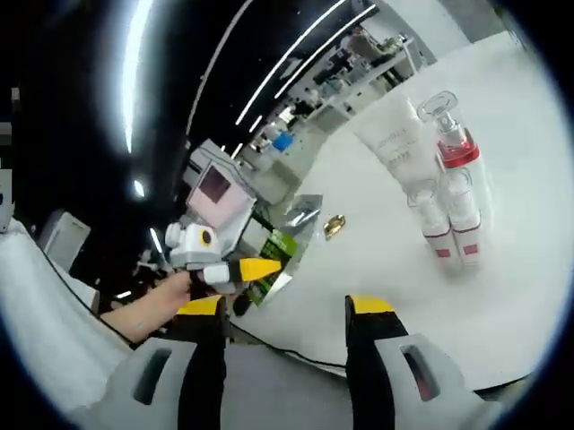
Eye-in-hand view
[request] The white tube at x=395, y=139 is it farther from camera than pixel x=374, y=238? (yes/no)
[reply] No
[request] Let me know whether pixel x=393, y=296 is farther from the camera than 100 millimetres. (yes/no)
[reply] Yes
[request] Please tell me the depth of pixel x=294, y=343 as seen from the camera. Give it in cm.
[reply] Maybe 27.6 centimetres.
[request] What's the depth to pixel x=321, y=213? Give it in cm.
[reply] The camera is 53.4 centimetres from pixel x=321, y=213.
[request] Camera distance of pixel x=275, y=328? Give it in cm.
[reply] Depth: 34.5 centimetres.
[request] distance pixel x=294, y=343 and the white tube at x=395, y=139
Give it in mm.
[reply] They're about 329 millimetres apart.
